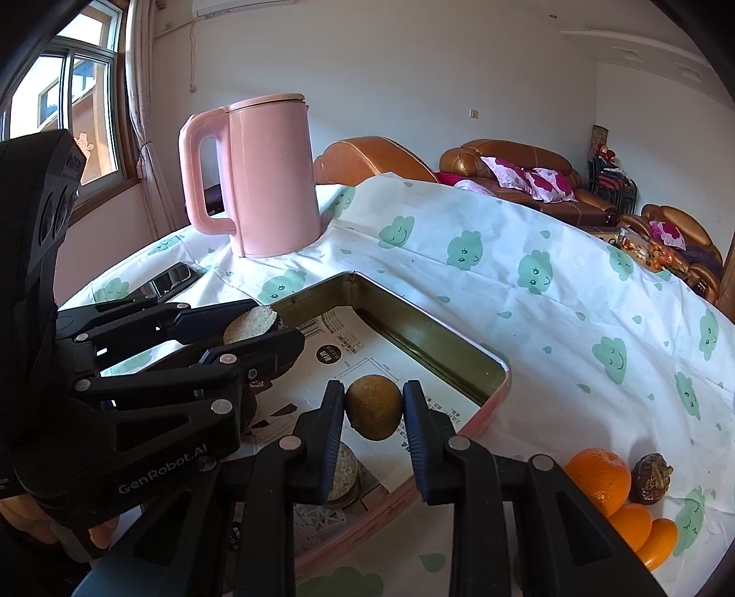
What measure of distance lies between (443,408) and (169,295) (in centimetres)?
32.8

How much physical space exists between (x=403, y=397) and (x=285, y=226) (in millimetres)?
303

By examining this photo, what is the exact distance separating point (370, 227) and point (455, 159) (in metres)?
2.324

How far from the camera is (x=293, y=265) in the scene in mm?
314

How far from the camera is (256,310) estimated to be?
14.8cm

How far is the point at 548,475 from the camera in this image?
5.7 cm

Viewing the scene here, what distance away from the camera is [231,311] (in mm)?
143

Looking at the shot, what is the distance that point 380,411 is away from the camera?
10.8 cm

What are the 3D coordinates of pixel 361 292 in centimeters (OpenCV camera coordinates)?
(-0.8, -1.9, 23.2)

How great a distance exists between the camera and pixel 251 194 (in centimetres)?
30.8

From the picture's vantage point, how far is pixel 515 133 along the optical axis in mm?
2350

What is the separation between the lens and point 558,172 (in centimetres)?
227.6

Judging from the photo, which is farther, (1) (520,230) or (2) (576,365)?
(1) (520,230)

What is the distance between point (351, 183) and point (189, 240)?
1101mm

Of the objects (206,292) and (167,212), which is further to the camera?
(167,212)

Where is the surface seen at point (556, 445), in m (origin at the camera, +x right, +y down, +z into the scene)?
(0.122, 0.085, 0.141)
